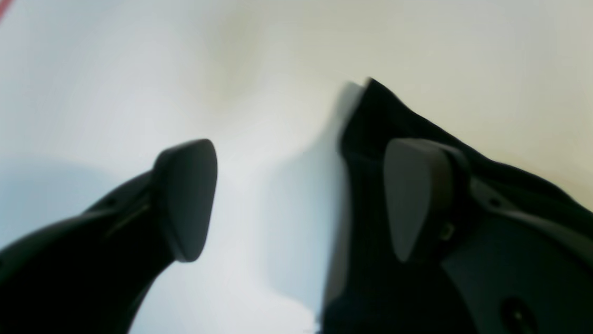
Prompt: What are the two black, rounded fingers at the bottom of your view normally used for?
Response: Gripping and holding objects

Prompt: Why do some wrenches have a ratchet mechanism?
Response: It lets you keep turning a fastener one way without taking the wrench off to reset it.

Prompt: Where along the depth axis is the point seen at 97,61, counting from the camera (cm)? No need to be exact.
Response: around 20 centimeters

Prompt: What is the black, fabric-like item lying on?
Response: A pale, flat surface

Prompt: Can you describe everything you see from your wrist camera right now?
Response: I see a pale, smooth surface with a dark, fabric-like item lying on the right side. My two black gripper fingers reach in from the bottom, and the right one overlaps the dark item in view. There is also a bit of a reddish stripe in the top left corner.

Prompt: Checking: how far is the spot at 468,9 from my camera right now (cm)? No need to be exact.
Response: around 27 centimeters

